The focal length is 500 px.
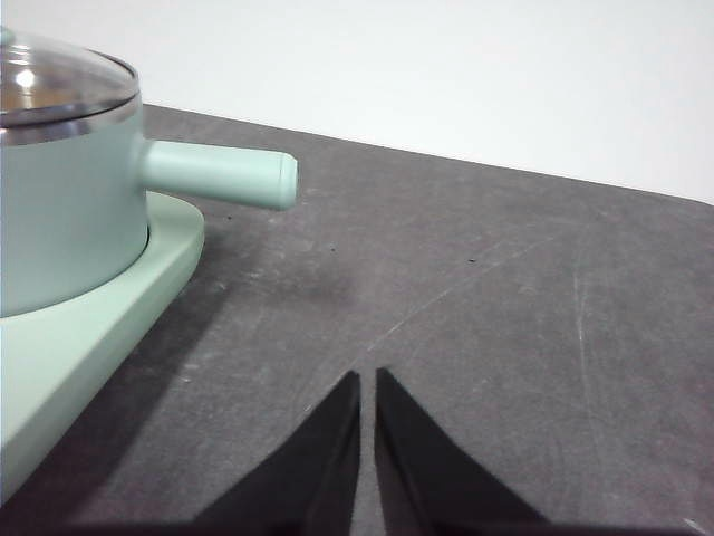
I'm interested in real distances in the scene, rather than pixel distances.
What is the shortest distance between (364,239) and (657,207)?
0.441 meters

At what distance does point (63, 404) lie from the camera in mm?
209

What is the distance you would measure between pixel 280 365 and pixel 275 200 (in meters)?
0.107

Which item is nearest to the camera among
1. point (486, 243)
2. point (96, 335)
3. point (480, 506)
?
point (480, 506)

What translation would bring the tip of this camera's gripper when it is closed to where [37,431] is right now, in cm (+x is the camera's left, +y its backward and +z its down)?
(12.8, -7.2, 3.4)

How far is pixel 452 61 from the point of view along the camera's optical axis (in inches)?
26.14

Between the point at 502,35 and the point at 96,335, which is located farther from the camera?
the point at 502,35

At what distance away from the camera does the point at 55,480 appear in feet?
0.745

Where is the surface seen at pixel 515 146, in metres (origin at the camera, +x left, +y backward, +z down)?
(-0.211, -0.709, -0.168)

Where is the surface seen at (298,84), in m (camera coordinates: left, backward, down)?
(0.094, -0.703, -0.254)

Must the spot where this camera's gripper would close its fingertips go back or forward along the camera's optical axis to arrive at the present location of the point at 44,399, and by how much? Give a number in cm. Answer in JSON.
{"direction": "forward", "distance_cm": 7.4}

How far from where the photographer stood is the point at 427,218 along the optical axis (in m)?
0.537

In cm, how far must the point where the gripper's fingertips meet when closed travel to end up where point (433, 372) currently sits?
21.3

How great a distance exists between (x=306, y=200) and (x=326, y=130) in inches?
9.41

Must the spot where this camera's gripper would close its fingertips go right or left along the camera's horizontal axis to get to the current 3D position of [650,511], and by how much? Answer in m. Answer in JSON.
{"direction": "right", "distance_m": 0.146}

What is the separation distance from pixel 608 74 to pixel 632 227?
0.207 m

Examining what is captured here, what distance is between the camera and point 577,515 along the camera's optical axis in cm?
25.3

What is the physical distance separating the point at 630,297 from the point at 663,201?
1.053 feet

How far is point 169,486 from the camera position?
234 millimetres

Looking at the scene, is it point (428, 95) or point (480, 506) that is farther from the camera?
point (428, 95)

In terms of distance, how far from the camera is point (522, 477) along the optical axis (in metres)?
0.268

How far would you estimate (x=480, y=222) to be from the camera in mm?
544

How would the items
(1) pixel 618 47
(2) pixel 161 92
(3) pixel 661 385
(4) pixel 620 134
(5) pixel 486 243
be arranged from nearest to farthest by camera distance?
(3) pixel 661 385
(5) pixel 486 243
(1) pixel 618 47
(4) pixel 620 134
(2) pixel 161 92

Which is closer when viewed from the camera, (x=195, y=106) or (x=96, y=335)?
(x=96, y=335)

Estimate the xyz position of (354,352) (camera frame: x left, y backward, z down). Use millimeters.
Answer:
(8, -333, 57)

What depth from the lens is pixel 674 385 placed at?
0.352m

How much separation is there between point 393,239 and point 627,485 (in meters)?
0.278
